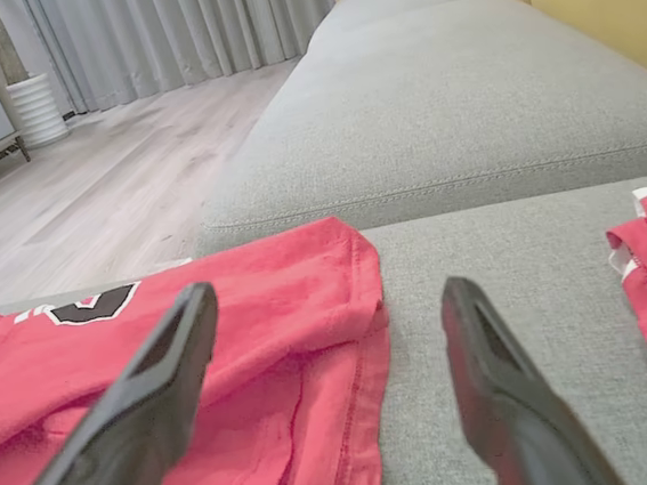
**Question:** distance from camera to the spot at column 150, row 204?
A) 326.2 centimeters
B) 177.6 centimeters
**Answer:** B)

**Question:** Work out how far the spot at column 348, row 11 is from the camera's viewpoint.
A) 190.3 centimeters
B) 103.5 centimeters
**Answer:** A)

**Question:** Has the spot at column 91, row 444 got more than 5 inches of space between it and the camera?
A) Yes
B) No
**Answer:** B)

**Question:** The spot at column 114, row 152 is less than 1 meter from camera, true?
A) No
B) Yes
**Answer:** A)

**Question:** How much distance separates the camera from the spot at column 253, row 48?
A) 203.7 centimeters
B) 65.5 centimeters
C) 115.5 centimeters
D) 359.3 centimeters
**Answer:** D)

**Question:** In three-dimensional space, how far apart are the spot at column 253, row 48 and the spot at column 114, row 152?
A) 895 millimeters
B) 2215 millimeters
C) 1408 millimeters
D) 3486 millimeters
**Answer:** C)

